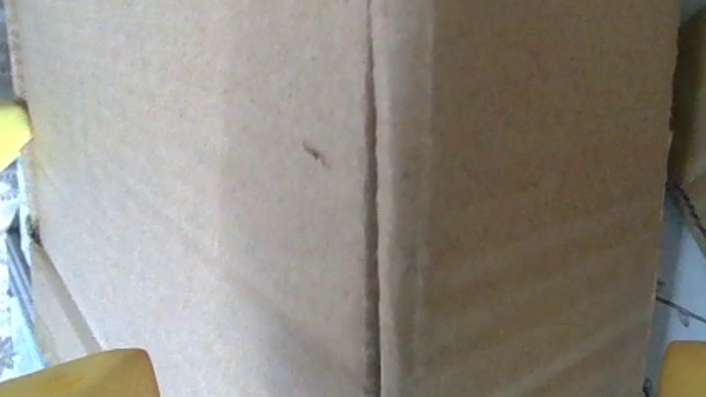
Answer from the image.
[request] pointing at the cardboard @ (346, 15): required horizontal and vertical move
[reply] 0.7 cm to the left, 5.3 cm up.
